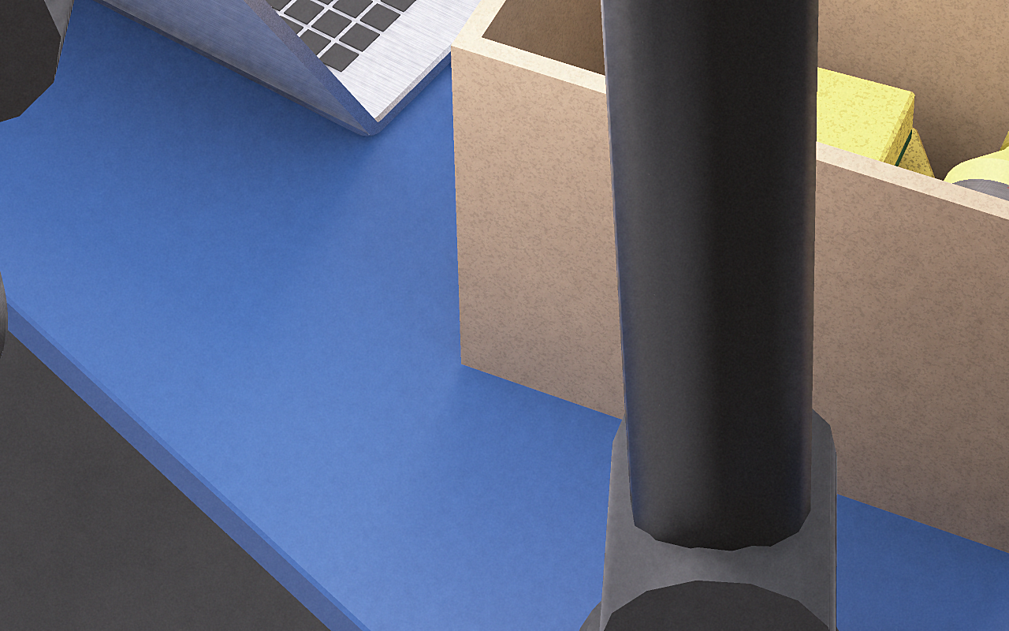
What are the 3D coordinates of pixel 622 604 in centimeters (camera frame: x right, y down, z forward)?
(4.8, 11.7, 119.2)

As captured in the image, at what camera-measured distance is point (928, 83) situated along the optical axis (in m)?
1.471

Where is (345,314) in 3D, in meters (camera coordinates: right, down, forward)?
(-0.081, -0.001, 1.499)

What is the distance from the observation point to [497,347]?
145.4 cm

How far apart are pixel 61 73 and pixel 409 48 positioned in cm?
19.1

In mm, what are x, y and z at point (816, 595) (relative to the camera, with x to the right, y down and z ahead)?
(126, 113, 1193)

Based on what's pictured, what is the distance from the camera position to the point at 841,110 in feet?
4.659

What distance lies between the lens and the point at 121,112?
5.234 ft

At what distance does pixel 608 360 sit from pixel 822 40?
7.95 inches

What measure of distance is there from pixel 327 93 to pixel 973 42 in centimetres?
33.1

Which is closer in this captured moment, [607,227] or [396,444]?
[607,227]

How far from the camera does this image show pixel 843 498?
141.9 cm

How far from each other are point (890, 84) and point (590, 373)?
0.214m

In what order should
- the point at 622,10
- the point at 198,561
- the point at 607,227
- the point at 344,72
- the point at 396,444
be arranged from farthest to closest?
the point at 198,561
the point at 344,72
the point at 396,444
the point at 607,227
the point at 622,10

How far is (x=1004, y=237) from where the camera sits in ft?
4.091

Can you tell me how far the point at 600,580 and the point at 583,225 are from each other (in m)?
0.169

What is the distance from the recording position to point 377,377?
1.472m

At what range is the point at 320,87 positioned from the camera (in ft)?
4.970

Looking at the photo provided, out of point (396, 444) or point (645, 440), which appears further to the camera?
point (396, 444)

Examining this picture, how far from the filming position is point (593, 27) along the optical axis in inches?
57.87

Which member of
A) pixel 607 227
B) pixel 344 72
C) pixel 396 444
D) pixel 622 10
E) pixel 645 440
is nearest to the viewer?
pixel 622 10

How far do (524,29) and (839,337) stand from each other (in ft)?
0.668
